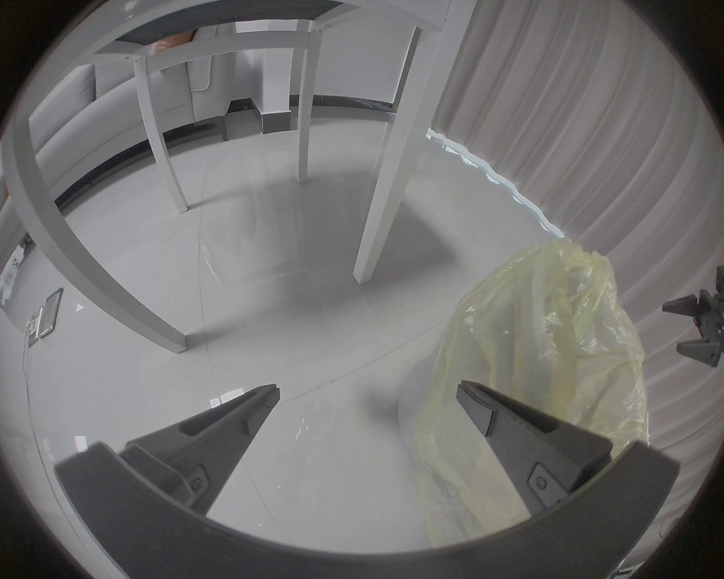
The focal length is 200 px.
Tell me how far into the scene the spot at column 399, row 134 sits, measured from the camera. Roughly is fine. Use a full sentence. Looking through the camera, the spot at column 399, row 134 is about 6 in away.
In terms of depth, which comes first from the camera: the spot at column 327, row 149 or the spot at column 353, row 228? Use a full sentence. In the depth comparison of the spot at column 327, row 149 and the spot at column 353, row 228, the closer one is the spot at column 353, row 228.
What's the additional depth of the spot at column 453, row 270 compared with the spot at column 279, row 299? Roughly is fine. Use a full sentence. The distance from the camera to the spot at column 453, row 270 minus the distance to the spot at column 279, row 299 comes out to 5 in.
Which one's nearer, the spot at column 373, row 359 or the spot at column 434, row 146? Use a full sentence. For the spot at column 373, row 359 versus the spot at column 434, row 146, closer to the camera is the spot at column 373, row 359.
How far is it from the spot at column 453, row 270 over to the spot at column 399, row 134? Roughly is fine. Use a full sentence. The real-world distance between the spot at column 453, row 270 and the spot at column 399, row 134 is approximately 14 in.
